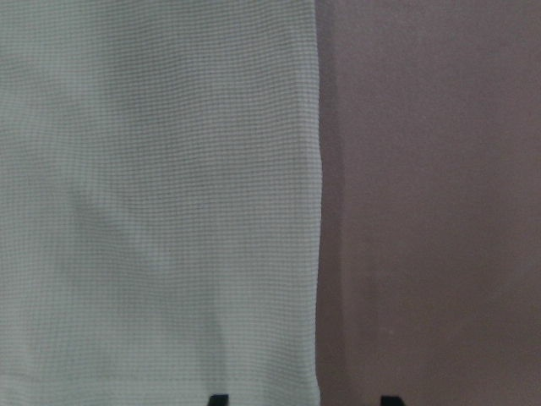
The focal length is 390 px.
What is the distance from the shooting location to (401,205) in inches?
6.35

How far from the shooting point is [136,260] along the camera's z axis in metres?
0.17

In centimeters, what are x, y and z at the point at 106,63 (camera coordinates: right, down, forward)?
(-7.2, -6.1, 17.1)

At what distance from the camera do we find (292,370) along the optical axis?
155mm

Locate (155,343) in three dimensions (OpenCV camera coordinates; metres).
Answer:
(-0.048, 0.060, 0.164)

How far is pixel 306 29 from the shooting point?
6.39 inches

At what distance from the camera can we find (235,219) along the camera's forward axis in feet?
0.53

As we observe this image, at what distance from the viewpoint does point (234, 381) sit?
6.30 inches

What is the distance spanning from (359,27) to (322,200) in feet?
0.25

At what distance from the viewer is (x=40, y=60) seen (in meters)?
0.17

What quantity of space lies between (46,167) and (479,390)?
203 millimetres

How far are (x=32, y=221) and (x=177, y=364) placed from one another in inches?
3.47

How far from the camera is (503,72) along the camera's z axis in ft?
0.53

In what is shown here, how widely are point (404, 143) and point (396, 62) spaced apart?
0.03 meters

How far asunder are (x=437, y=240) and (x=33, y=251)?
6.74 inches

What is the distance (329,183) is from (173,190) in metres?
0.07

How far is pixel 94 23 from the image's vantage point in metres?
0.17

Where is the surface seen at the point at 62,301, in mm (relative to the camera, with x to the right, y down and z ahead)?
(-89, 43, 166)
